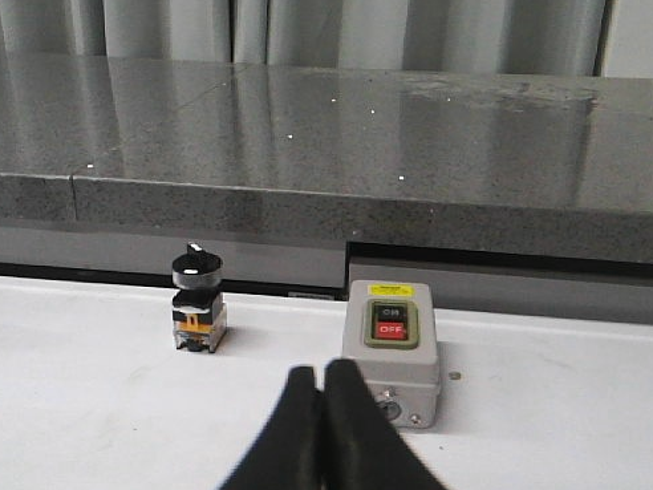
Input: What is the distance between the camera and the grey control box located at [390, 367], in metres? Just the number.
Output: 0.378
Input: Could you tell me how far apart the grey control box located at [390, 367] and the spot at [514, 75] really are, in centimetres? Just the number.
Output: 79.1
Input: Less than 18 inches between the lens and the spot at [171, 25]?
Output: No
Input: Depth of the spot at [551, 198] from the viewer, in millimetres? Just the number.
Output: 498
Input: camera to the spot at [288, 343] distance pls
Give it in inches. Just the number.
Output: 19.0
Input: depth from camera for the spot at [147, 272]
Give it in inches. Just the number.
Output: 22.1
